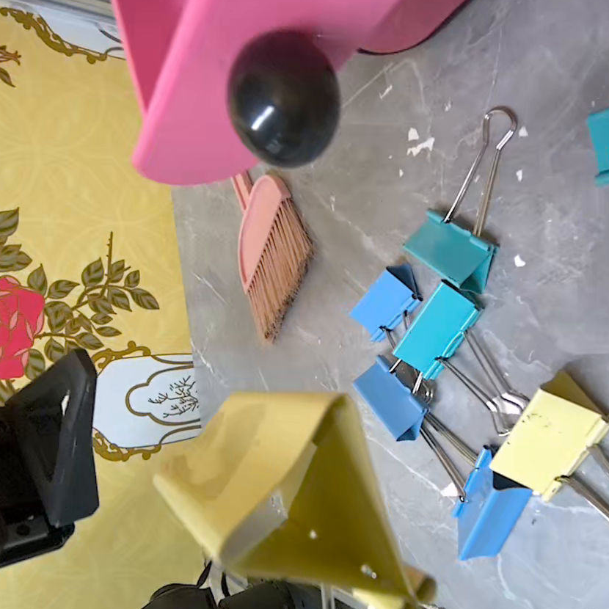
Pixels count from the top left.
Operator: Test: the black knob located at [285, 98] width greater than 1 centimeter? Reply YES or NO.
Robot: YES
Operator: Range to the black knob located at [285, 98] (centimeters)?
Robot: ~12.6 centimeters
